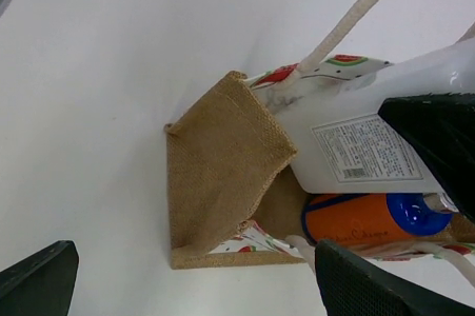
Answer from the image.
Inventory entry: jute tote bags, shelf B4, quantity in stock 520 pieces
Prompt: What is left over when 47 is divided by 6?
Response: The remainder is 5, because 6 times 7 is 42.

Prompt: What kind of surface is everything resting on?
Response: It is resting on a plain, smooth, white or pale grey surface.

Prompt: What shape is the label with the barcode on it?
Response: Roughly rectangular

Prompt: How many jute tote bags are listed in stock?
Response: 520 pieces

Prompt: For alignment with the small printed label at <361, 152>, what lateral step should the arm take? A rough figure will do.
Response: Measured sideways from the fingers, the position of the small printed label at <361, 152> is 113 mm right.

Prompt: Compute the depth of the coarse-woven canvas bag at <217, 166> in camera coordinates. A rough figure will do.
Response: The coarse-woven canvas bag at <217, 166> appears at a camera distance of 349 mm.

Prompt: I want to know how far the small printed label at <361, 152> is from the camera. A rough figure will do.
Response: The small printed label at <361, 152> sits 275 mm from the camera.

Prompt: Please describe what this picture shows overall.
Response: A brown woven bag with rope-like handles and a colourful printed pattern lies on its side on a pale surface. Inside it are a white container with a printed label and an orange item with a blue part. Dark gripper parts reach in at the edges of the view.

